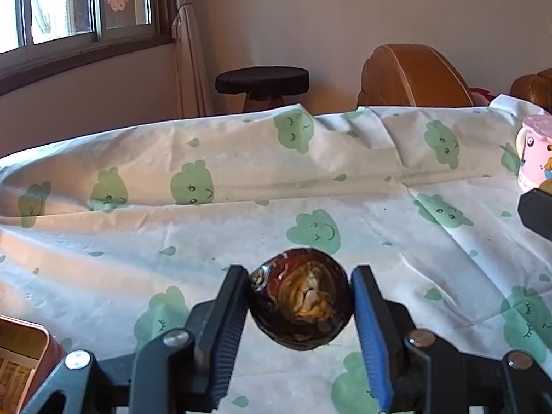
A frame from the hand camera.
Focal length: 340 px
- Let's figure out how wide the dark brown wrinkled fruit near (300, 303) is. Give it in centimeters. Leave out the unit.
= 3.5
